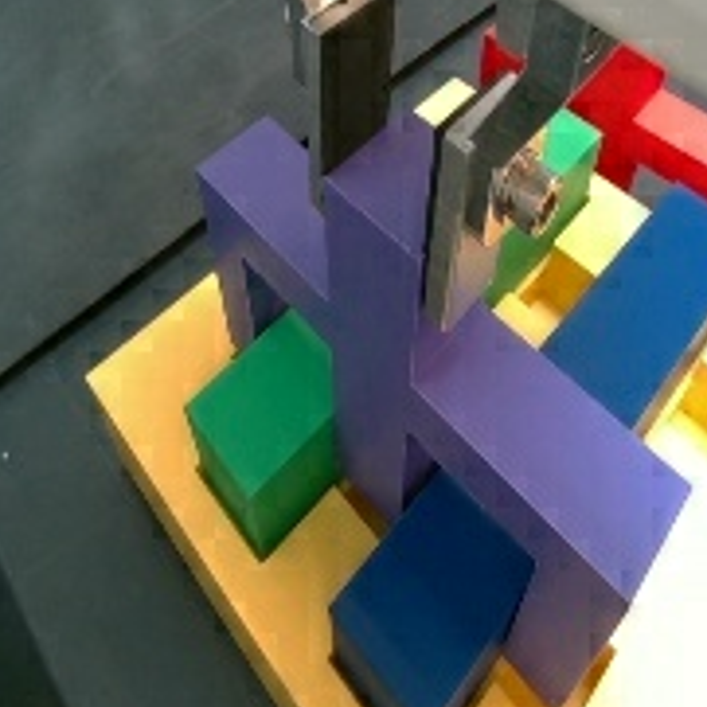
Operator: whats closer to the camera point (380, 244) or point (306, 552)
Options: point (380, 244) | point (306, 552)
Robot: point (380, 244)
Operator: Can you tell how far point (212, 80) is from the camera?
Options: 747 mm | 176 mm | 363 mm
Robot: 363 mm
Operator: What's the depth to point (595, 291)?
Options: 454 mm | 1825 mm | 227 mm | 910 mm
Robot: 227 mm
